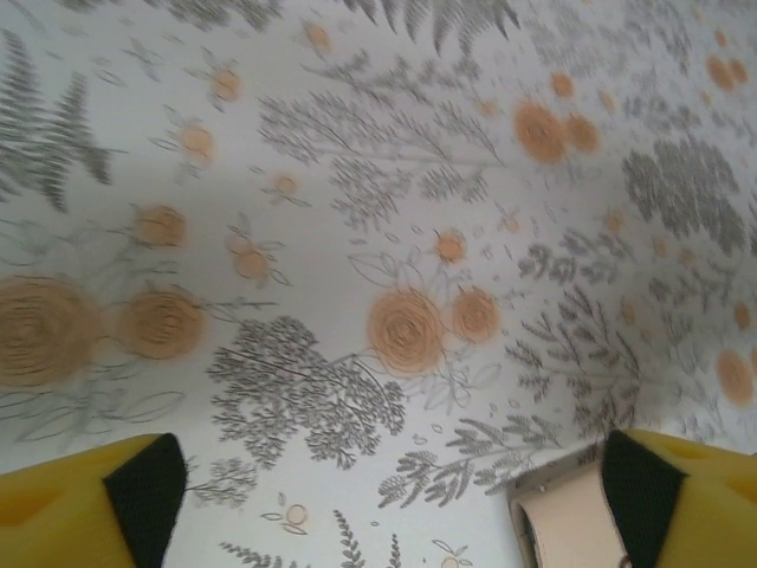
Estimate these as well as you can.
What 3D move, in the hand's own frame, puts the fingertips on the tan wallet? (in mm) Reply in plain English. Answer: Move the gripper 81 mm to the right, 119 mm down and 72 mm forward.
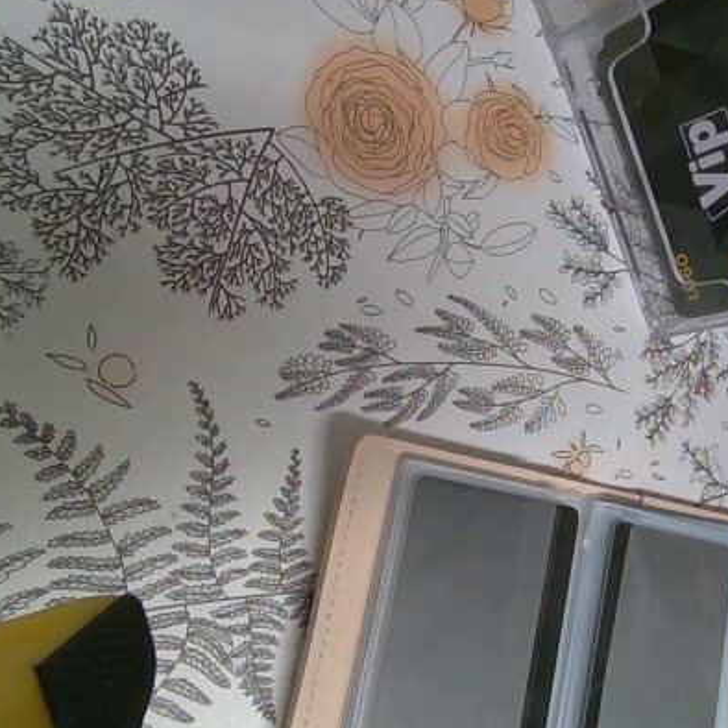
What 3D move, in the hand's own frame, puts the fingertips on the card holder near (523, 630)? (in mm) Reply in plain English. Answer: Move the gripper 23 mm to the right, 73 mm down and 69 mm forward.
